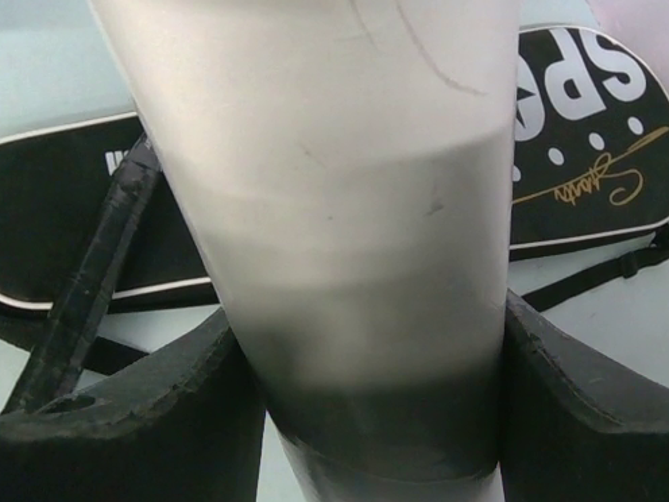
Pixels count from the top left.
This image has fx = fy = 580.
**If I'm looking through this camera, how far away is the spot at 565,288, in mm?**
503

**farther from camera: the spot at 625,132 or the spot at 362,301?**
spot at 625,132

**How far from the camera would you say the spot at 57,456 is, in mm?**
52

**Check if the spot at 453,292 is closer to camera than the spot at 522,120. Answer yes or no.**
yes

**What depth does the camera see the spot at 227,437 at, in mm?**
103

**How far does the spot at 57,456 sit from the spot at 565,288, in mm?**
507

